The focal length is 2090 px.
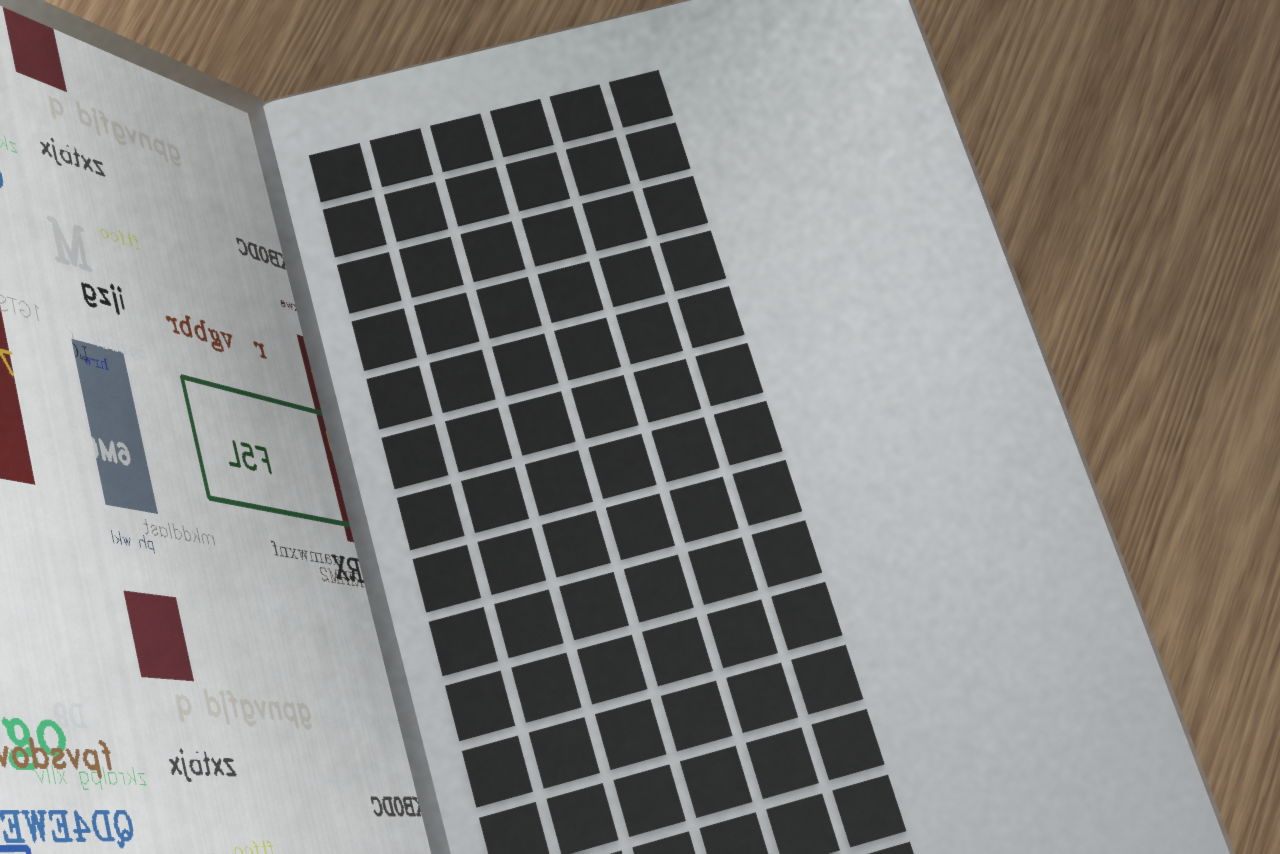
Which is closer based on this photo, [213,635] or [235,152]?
[213,635]

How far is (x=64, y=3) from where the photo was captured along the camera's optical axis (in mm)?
669

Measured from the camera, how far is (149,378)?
538 millimetres

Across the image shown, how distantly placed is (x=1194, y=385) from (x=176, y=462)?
301mm

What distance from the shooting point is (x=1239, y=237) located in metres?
0.645

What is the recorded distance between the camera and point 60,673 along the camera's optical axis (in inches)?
18.34

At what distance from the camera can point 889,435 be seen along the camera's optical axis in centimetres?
60.9

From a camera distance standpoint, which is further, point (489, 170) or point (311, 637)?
point (489, 170)

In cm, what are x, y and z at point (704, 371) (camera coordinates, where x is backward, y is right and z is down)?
(-61.4, 1.9, -1.6)

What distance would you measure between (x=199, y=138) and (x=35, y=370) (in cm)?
12.6

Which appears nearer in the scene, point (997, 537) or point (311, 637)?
point (311, 637)

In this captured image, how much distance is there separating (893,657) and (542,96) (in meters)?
0.204

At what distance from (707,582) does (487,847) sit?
3.78 inches

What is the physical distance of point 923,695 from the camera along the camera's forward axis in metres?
0.582

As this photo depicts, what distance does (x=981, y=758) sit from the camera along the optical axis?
1.891 ft

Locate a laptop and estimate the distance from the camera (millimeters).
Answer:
(548, 463), 603 millimeters

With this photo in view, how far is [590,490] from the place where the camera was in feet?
1.975

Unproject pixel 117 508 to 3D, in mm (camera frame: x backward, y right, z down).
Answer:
(-506, -126, 20)
